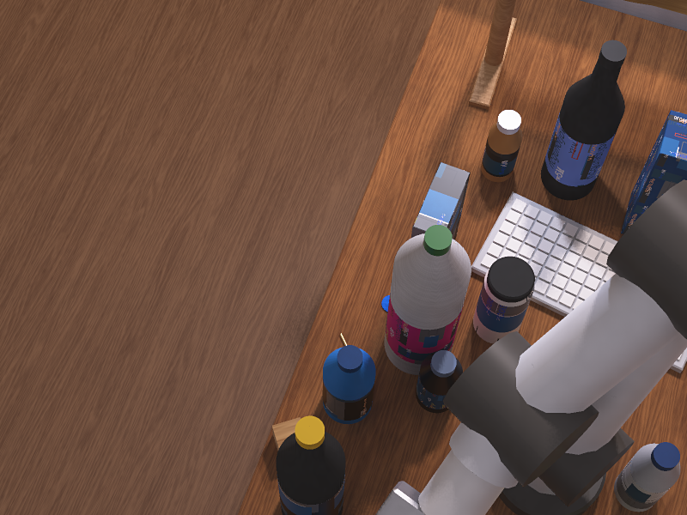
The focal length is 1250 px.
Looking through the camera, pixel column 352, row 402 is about 1.5 m away.
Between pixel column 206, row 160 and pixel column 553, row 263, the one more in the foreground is pixel column 553, row 263.
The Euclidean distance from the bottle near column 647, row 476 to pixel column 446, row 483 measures 0.3 m.
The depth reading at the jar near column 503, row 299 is 1.5 m.
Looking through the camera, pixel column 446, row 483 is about 1.3 m away.
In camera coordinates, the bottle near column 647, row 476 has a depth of 1.4 m.
